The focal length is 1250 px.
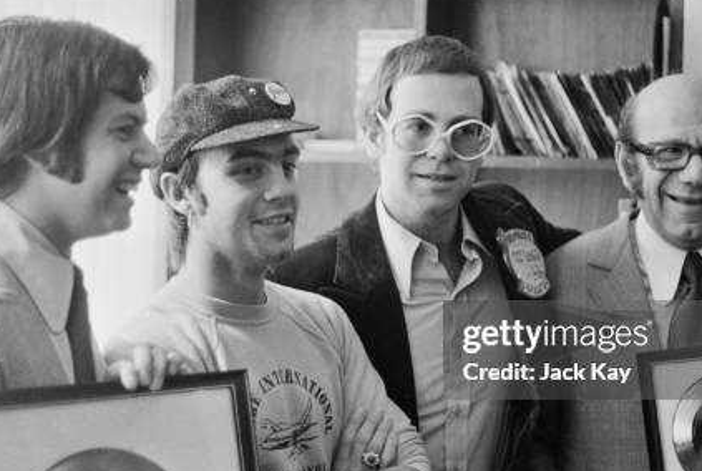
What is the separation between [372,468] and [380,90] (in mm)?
505

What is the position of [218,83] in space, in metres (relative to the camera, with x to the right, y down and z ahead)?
(-0.16, -0.18, 1.53)

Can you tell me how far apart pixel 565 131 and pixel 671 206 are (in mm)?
513

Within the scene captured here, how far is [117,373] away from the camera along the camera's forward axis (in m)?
1.37

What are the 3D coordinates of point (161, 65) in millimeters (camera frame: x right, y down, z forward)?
(-294, -265, 1948)

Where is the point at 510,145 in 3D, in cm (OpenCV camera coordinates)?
(29, -16, 224)

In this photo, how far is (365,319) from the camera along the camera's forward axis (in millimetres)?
1689

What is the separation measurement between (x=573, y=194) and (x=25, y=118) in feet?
3.84

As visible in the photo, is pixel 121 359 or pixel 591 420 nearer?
pixel 121 359

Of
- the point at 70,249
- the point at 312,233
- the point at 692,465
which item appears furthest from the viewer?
the point at 312,233

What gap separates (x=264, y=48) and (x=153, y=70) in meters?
0.72

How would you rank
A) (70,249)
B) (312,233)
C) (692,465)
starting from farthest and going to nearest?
(312,233), (692,465), (70,249)

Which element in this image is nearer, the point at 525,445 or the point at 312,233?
the point at 525,445

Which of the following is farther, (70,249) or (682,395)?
(682,395)

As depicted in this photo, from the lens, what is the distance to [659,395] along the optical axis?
5.54 ft

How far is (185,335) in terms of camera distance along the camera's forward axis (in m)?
1.48

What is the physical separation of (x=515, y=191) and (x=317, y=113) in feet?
1.34

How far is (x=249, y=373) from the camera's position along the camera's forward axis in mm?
1500

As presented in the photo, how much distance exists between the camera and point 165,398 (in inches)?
54.5

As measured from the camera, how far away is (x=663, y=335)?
1.76 meters

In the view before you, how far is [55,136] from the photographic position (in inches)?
53.6

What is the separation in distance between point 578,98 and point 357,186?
43cm

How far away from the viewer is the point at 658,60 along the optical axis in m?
2.12
